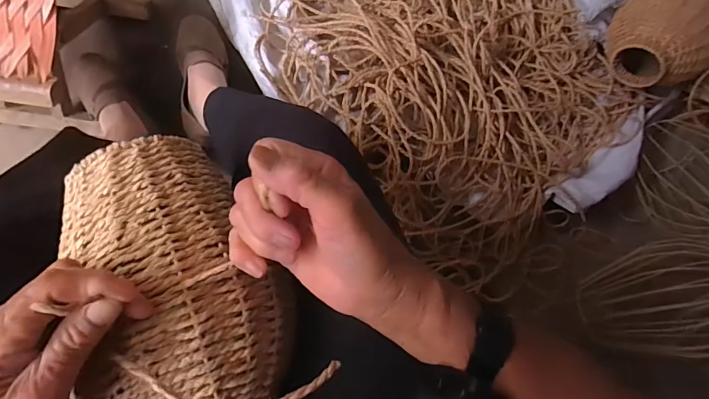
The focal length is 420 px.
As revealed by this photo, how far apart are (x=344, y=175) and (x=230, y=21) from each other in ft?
2.091

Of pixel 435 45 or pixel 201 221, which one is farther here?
pixel 435 45

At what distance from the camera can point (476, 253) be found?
0.773 metres

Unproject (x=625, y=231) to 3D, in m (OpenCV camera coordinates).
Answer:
(0.583, 0.067, 0.916)

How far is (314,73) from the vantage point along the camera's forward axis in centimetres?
70.9

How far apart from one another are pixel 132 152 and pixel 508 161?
2.040ft

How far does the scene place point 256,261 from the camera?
0.255 metres

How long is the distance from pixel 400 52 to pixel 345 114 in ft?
0.482

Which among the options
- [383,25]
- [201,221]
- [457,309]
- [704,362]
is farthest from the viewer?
[704,362]

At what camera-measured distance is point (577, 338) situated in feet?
2.666

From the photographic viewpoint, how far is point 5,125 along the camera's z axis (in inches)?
29.46

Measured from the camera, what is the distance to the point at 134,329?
25.7 cm

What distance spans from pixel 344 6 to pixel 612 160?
22.70 inches

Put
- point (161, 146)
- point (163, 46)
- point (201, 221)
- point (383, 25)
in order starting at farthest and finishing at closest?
point (163, 46) → point (383, 25) → point (161, 146) → point (201, 221)

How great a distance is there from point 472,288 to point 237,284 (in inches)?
23.30

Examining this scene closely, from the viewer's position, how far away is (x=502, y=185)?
28.99 inches

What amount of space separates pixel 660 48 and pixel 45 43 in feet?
3.063

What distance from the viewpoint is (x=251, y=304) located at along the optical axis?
28.9cm

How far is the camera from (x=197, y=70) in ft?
2.226

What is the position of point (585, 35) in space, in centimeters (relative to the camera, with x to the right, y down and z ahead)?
(44.8, -31.9, 80.2)

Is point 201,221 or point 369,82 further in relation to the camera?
point 369,82

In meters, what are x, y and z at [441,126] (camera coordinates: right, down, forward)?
(0.145, -0.123, 0.695)

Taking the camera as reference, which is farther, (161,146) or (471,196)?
(471,196)
